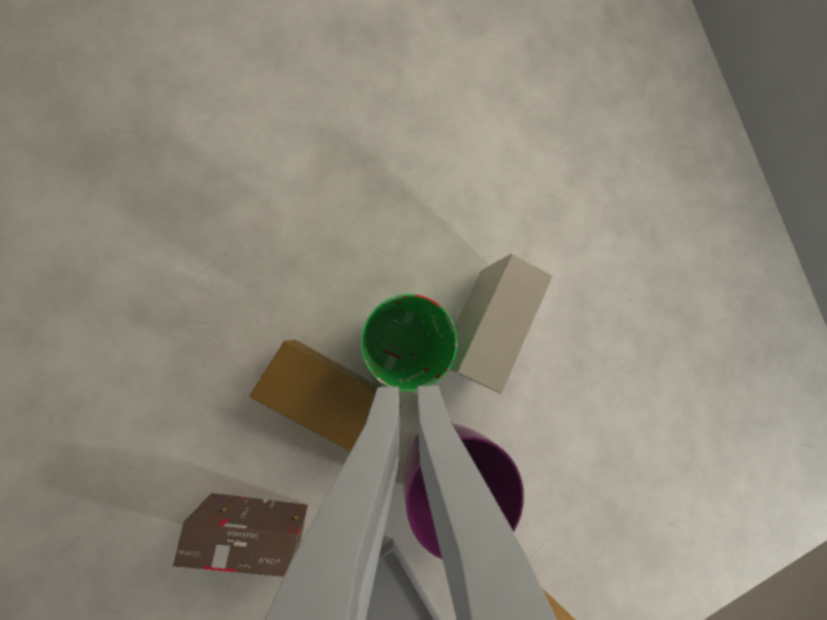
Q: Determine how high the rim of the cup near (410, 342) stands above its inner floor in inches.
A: 3.8
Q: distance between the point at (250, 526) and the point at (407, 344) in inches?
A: 7.9
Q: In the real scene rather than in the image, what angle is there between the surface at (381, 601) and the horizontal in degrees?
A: 0
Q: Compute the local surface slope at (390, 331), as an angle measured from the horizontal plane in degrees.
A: 0
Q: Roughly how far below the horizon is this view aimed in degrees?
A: 81
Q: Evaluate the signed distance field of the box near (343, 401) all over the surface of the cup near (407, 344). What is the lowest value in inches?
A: 0.6
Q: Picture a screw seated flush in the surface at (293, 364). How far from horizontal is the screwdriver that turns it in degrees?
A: 90
